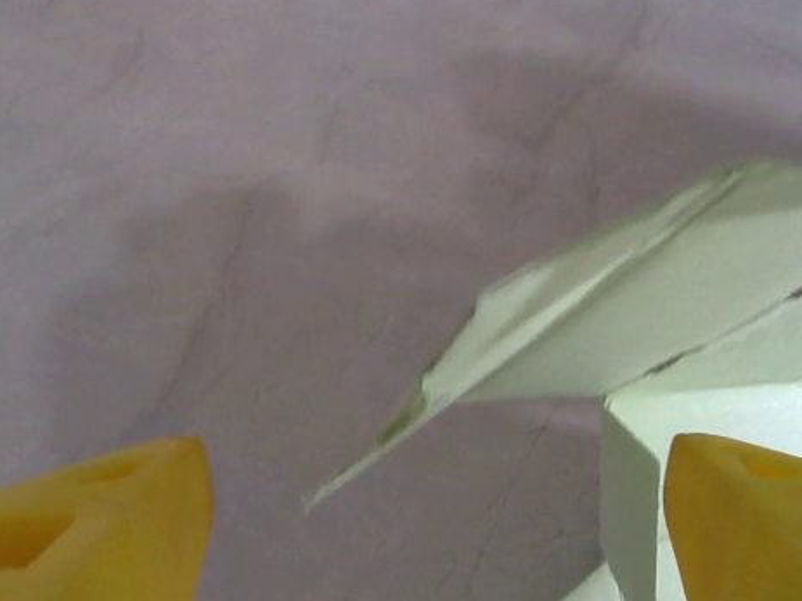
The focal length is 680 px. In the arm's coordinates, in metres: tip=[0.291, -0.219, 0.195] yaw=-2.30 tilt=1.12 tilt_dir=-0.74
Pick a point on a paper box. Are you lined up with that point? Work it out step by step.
Paper box: at (801, 310)
Going straight down, the gripper lands: below the image
Offset right in the image ≈ 0.071 m
Offset up in the image ≈ 0.036 m
Image right, in the arm's axes = (cos(yaw), sin(yaw)) = (cos(-2.30), sin(-2.30)) = (-0.666, -0.746)
Image up, in the arm's axes = (-sin(yaw), cos(yaw)) = (0.746, -0.666)
Move = offset right × image right + offset up × image up = 0.071 × (-0.666, -0.746) + 0.036 × (0.746, -0.666) = (-0.020, -0.077) m
Target = tip + move = (0.291, -0.219) + (-0.020, -0.077) = (0.271, -0.296) m
Distance to move = √((-0.020)² + (-0.077)²) = 0.080 m
Lined up (within 0.02 m)? 0.080 ≥ 0.02, so no
